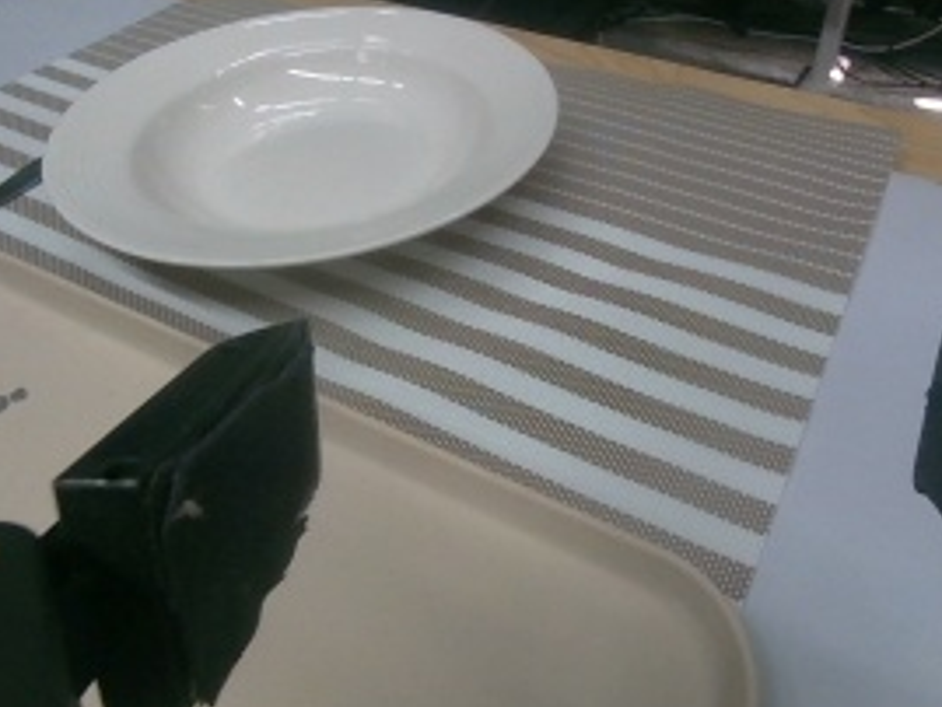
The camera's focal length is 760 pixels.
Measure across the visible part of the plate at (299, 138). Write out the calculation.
Real size ≈ 20.6 cm
Opposite edges: (45, 174), (555, 101)
Size in pixels = sqrt((555 - 45)^2 + (174 - 101)^2) = 515 px
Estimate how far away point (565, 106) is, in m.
0.396
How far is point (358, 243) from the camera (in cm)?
26.0
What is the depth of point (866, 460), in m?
0.237
